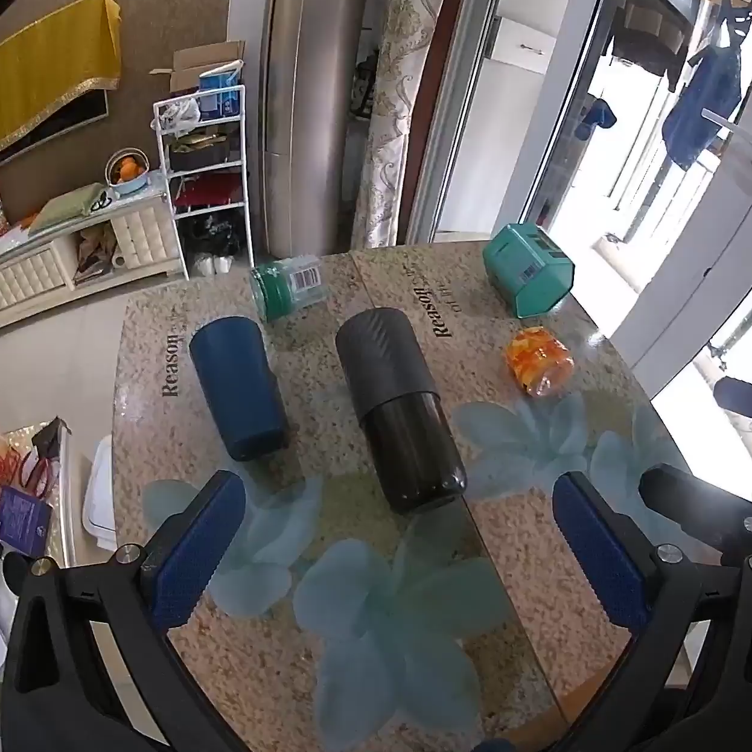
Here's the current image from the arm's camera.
(1) Estimate the camera's range to the green-lidded jar at (286,284).
Solution: 37.7 centimetres.
(2) How wide do my fingers need to spread to hold the black tumbler at (390,382)?
Solution: 6.9 centimetres.
(3) How distant is the black tumbler at (390,382) from the green-lidded jar at (286,284)?
Solution: 17.1 centimetres.
